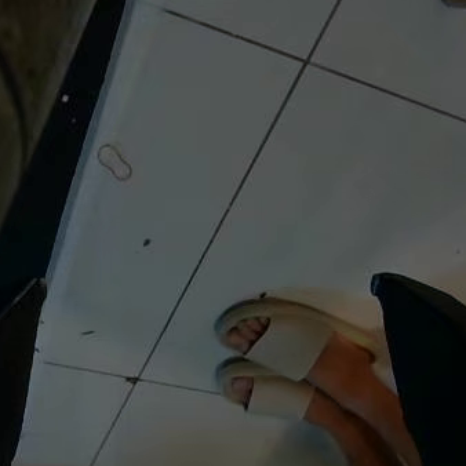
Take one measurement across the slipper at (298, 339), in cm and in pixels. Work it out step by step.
Real size ≈ 10.4 cm
Endpoints: (283, 374), (312, 308)
Size in pixels = √((312 − 283)² + (374 − 308)²) = 72 px
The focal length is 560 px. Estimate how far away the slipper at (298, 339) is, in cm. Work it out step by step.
Depth = focal length × real size ÷ size in pixels = 560 × 10.4 ÷ 72 = 80.9 cm
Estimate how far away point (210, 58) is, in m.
0.56
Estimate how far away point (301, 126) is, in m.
0.60
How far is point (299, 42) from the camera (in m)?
0.55
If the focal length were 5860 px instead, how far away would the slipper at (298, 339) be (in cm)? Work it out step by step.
Depth = focal length × real size ÷ size in pixels = 5860 × 10.4 ÷ 72 = 846.4 cm
